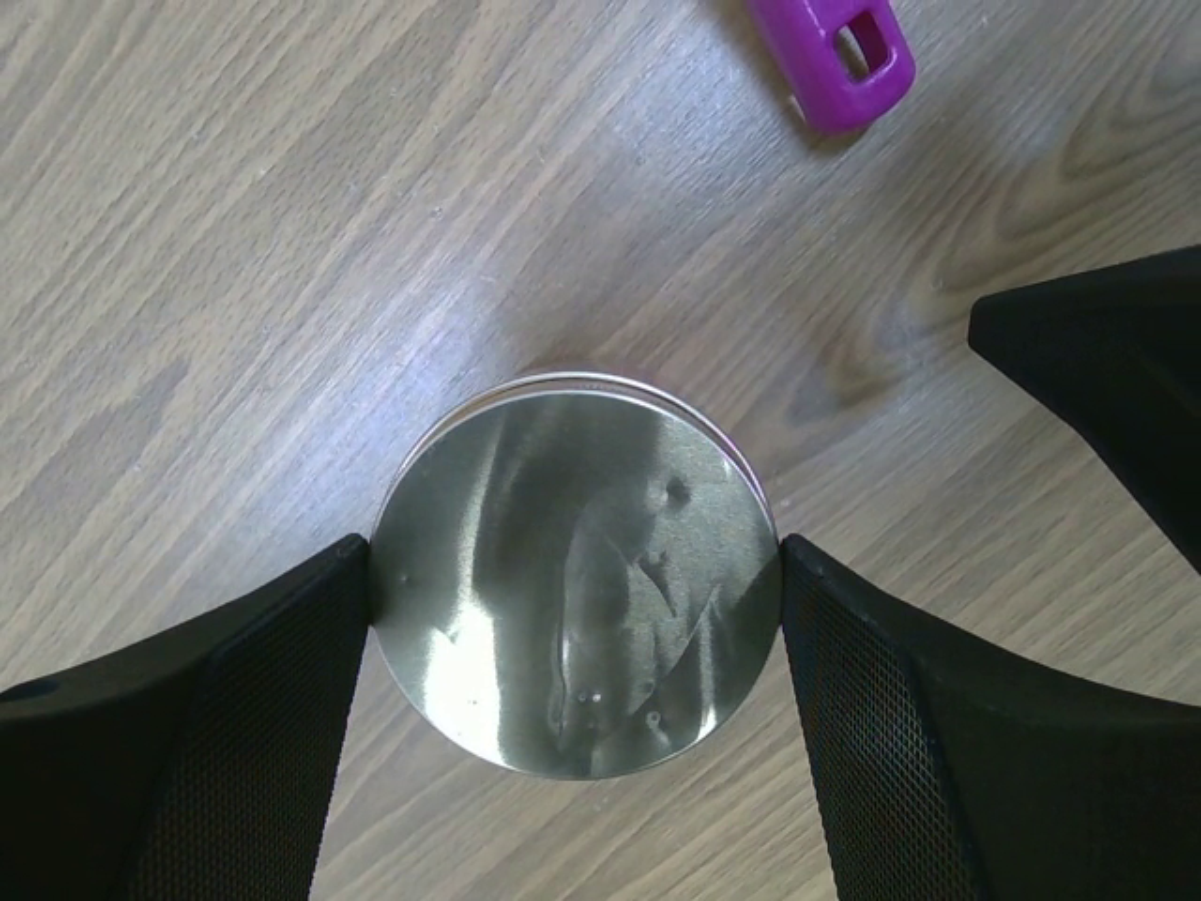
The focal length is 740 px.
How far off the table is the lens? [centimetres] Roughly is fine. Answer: 20
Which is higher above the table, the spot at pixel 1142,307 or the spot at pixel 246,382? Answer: spot at pixel 1142,307
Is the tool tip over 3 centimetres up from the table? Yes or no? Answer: yes
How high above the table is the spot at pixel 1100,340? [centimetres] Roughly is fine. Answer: 9
